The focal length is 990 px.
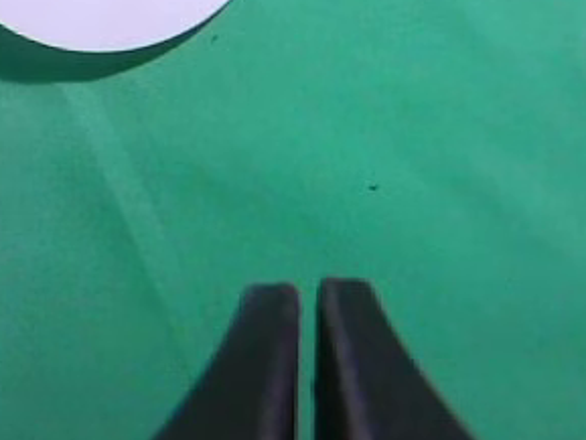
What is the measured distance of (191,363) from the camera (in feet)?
1.04

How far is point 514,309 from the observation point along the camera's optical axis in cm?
30.2

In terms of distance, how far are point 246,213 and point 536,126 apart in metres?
0.09

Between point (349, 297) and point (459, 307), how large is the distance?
19.4cm

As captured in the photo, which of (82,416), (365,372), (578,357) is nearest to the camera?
(365,372)

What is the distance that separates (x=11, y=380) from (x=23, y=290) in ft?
0.09

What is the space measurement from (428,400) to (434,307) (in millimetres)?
215

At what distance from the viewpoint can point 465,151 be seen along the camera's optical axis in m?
0.31

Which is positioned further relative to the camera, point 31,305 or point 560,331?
point 31,305

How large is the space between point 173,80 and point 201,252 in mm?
56

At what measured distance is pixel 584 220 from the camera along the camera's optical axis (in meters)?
0.30

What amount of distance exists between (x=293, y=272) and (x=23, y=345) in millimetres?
89

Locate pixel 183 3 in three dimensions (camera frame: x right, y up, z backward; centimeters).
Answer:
(-3.5, 7.0, -31.6)

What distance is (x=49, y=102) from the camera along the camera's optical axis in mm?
326

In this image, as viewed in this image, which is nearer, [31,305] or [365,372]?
[365,372]

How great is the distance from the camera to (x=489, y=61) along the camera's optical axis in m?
0.30

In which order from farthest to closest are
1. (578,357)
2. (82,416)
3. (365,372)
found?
(82,416), (578,357), (365,372)

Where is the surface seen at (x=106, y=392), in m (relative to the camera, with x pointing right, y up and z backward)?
(-0.058, -0.053, -0.319)

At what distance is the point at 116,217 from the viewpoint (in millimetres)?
321

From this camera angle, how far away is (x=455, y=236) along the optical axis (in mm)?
305

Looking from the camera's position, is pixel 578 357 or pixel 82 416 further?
pixel 82 416

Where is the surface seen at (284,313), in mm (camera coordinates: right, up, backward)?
(-1, -10, -109)

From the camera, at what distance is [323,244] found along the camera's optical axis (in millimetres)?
311
